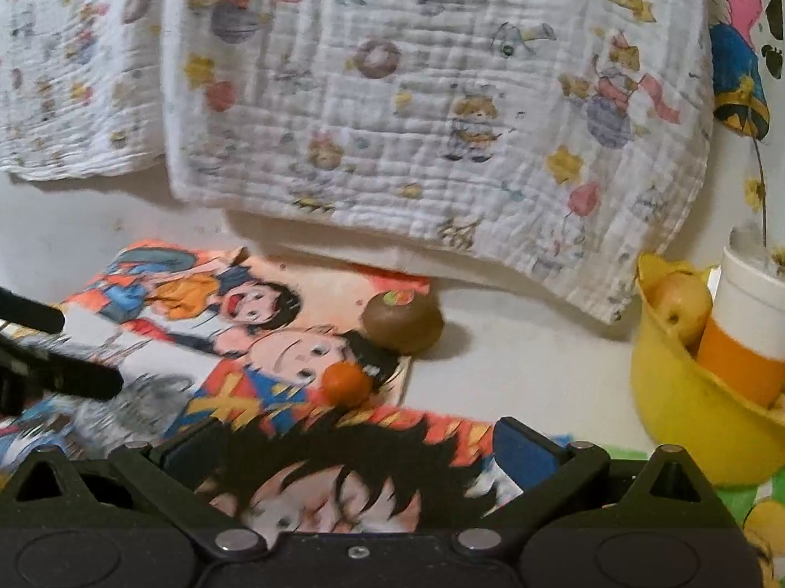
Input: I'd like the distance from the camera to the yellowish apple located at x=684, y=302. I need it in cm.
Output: 23.1
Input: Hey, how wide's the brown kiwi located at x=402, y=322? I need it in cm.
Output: 6.6
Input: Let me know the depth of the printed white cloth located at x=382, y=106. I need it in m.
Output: 0.293
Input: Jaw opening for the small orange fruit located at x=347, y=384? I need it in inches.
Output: 1.4
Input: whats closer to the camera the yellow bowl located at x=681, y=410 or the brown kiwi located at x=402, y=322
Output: yellow bowl
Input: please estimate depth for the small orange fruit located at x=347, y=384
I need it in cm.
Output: 27.1
